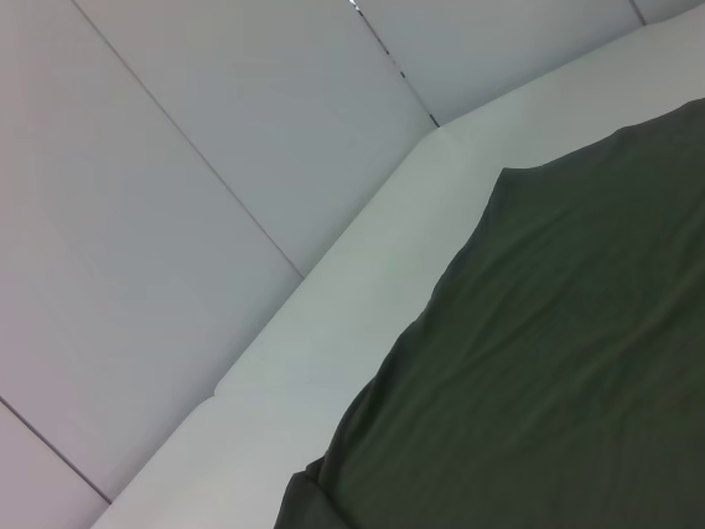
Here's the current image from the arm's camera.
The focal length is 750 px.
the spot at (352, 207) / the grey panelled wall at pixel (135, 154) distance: 0.337 meters.
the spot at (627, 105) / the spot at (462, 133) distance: 0.354 meters.
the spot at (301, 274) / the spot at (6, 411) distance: 0.415 meters.
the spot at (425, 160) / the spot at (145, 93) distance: 0.410 meters.
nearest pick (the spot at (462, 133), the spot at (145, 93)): The spot at (145, 93).
